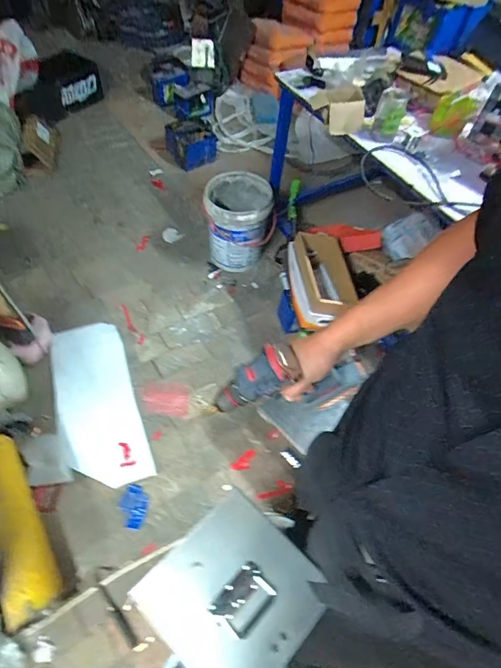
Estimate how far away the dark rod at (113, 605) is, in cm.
117.7
